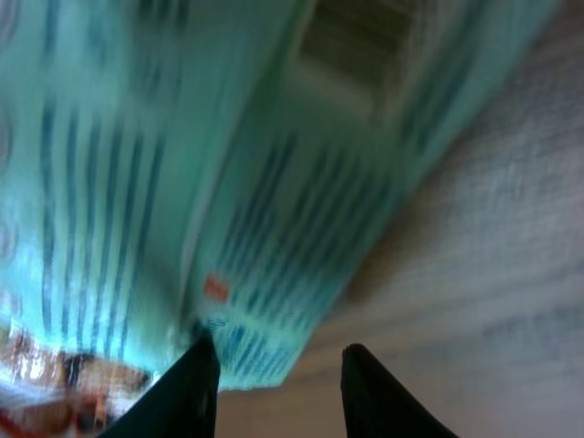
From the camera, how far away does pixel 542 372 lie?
10.8 cm

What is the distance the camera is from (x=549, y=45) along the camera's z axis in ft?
0.203

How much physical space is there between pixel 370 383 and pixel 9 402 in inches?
4.17

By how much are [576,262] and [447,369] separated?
0.157 feet

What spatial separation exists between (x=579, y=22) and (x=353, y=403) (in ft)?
0.256

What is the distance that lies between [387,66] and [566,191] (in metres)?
0.043

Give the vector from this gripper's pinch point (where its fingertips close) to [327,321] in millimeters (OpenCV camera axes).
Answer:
(12, -6, 16)

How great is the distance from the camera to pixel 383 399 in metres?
0.065

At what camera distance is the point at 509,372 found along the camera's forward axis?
0.110 m

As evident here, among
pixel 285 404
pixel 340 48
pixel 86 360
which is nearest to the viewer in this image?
pixel 340 48

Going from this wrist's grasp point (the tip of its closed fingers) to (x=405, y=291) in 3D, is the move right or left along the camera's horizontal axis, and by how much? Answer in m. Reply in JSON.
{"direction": "right", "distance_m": 0.031}

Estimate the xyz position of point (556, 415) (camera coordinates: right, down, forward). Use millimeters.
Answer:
(78, 58, 118)

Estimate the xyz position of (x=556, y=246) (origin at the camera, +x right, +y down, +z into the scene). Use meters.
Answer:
(0.055, 0.006, 0.083)

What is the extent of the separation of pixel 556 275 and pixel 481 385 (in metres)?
0.046

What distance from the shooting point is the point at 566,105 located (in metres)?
0.067

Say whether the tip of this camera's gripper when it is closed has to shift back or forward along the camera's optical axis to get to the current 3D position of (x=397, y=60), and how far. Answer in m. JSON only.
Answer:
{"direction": "back", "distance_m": 0.029}

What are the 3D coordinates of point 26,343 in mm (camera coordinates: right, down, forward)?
(-71, 33, 103)

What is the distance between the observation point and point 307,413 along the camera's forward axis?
0.144 m

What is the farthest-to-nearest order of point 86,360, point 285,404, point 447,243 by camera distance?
point 285,404, point 86,360, point 447,243

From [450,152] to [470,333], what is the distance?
0.177ft

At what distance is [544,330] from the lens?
98 mm

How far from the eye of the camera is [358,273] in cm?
9.8

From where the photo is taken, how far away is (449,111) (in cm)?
7.1

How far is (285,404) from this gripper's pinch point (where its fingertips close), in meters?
0.059

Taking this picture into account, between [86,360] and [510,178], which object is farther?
[86,360]

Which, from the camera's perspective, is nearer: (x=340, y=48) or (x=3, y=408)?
(x=340, y=48)
